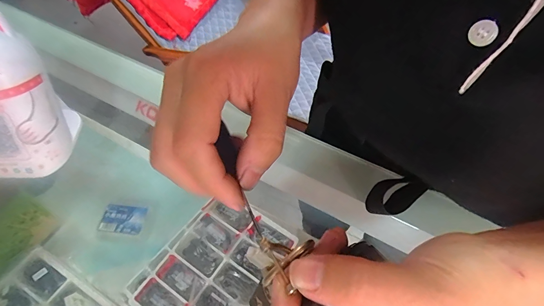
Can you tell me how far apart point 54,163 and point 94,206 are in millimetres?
334

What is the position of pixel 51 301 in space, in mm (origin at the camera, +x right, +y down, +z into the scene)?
(-331, 223, 471)

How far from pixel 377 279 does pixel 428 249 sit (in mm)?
35

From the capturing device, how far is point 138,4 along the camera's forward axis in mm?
1003

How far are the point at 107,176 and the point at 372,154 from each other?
22.18 inches

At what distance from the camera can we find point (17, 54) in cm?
27.8

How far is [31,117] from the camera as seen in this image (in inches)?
11.75

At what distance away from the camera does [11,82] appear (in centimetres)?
27.6

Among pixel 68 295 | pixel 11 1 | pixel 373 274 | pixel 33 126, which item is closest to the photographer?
pixel 373 274

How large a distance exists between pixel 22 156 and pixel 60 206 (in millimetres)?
334

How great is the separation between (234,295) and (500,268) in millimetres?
447

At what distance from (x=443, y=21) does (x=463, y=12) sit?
20 mm

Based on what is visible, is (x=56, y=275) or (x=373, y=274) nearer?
(x=373, y=274)

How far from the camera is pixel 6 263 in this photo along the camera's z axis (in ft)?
1.690

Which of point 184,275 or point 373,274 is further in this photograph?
point 184,275

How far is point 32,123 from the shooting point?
11.84 inches

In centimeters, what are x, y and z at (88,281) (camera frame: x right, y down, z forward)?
(-31.3, 22.0, 53.6)

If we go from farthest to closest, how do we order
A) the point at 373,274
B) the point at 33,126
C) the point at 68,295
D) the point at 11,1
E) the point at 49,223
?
the point at 11,1 > the point at 49,223 > the point at 68,295 > the point at 33,126 > the point at 373,274

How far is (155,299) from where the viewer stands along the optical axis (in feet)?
1.639

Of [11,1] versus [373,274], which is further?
[11,1]

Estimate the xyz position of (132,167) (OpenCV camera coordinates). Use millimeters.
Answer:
(-306, 31, 690)

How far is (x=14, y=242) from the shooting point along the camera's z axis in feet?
1.704

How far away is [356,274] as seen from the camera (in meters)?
0.113
